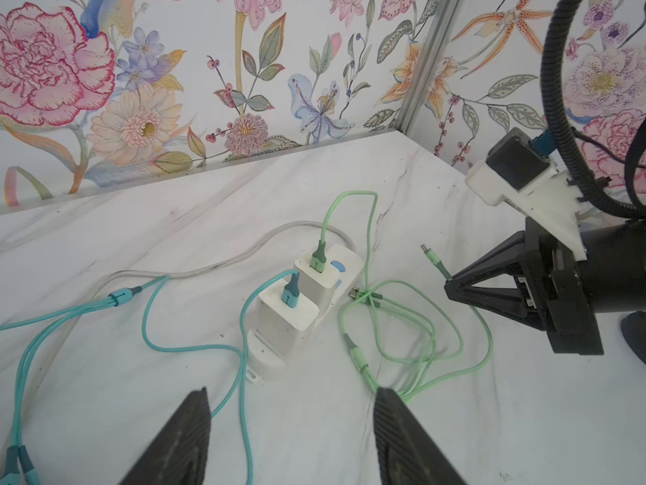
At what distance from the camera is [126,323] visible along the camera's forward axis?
1.078ft

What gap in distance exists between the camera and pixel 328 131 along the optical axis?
73.4 cm

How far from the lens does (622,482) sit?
1.167 ft

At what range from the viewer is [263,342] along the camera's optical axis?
32.3 cm

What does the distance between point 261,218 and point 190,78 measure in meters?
0.226

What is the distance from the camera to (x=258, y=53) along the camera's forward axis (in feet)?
1.685

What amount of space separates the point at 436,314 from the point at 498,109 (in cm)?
51.4

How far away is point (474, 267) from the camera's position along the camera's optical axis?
0.991 feet

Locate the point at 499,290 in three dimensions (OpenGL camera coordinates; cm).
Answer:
(15.1, -3.8, -29.9)

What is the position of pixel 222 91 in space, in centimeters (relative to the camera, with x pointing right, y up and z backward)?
(-16.6, 23.3, -51.0)

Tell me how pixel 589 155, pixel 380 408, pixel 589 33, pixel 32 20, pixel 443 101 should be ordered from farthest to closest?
pixel 443 101 > pixel 589 155 > pixel 589 33 > pixel 32 20 > pixel 380 408

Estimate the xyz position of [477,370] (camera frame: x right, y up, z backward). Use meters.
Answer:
(0.175, -0.137, -0.401)

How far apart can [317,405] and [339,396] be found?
2.6 centimetres

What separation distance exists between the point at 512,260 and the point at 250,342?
238 mm

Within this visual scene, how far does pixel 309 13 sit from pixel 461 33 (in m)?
0.396

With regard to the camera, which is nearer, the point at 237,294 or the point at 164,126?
the point at 237,294

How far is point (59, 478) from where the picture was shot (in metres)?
0.238

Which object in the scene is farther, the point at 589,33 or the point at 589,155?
the point at 589,155

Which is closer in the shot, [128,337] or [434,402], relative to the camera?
[128,337]

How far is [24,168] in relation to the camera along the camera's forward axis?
1.286 ft

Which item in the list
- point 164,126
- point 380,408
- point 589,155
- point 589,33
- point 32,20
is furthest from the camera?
point 589,155

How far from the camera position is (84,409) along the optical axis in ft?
0.884
